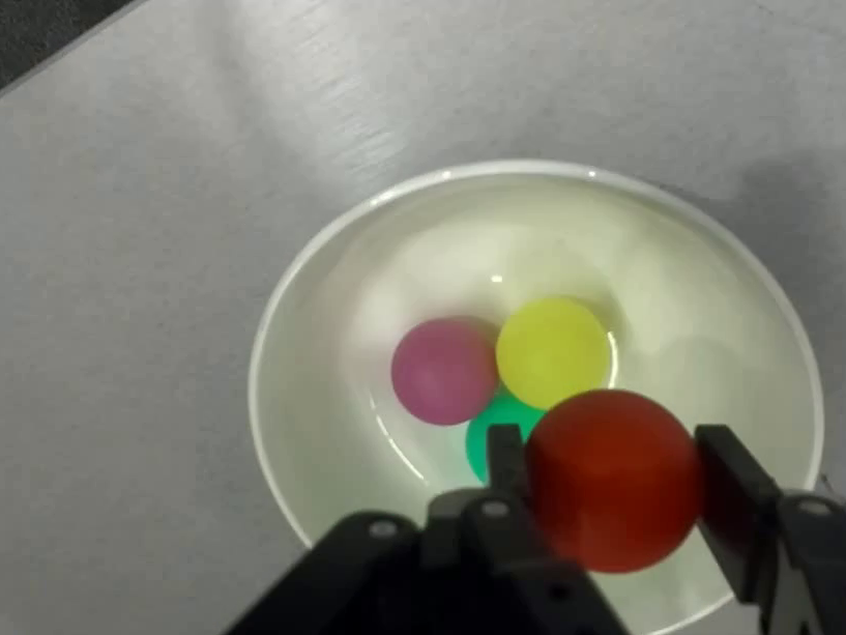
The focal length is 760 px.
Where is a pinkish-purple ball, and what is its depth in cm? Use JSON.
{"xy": [445, 370], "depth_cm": 26.6}
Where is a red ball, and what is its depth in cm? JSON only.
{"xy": [615, 487], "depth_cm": 15.0}
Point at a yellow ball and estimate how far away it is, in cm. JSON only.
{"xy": [553, 352], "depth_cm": 26.2}
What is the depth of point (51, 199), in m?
0.32
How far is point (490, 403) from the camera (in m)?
0.28
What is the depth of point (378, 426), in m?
0.31
